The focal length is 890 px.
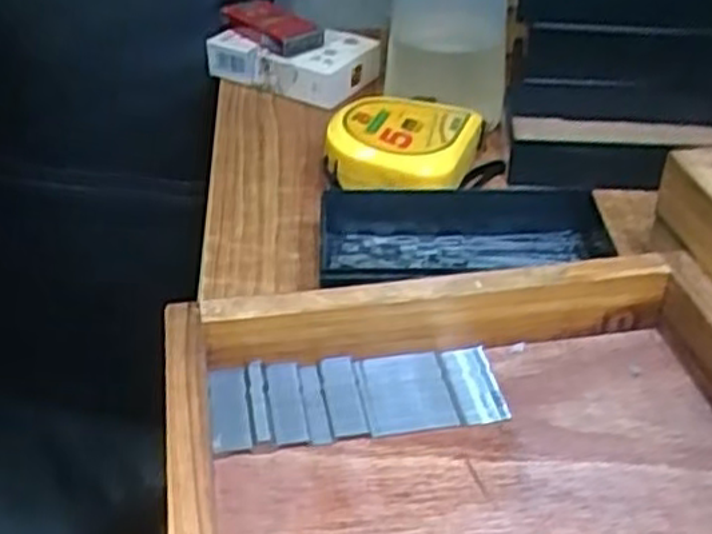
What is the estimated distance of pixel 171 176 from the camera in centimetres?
76.2

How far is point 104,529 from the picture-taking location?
713 mm

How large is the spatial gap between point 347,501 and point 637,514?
0.300 feet

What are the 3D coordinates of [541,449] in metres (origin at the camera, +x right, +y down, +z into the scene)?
(0.063, 0.062, 0.304)

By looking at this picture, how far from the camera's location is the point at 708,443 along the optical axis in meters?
0.31

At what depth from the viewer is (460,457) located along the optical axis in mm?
300

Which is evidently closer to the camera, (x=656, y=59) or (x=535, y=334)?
(x=535, y=334)

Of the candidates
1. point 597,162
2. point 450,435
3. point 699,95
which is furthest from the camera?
point 699,95

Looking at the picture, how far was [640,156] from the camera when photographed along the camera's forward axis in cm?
43.9

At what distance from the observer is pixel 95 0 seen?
2.607 feet

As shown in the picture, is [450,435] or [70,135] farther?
[70,135]

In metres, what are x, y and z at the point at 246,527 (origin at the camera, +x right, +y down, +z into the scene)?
(-0.034, 0.081, 0.278)

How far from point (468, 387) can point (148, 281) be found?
591 millimetres

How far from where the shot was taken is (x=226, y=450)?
299 millimetres

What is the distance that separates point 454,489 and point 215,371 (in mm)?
97

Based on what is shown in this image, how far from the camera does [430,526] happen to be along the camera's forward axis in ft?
0.91

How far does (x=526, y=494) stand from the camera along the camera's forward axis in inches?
11.32

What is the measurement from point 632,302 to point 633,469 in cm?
7.3

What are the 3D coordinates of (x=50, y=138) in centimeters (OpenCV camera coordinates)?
(-27.0, -11.4, 78.9)

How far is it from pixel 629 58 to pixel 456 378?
0.797 feet

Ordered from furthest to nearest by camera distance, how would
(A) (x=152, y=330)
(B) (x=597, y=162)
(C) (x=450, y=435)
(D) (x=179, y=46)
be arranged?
1. (A) (x=152, y=330)
2. (D) (x=179, y=46)
3. (B) (x=597, y=162)
4. (C) (x=450, y=435)

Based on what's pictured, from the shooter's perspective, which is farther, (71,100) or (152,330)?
(152,330)

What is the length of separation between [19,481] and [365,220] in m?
0.47
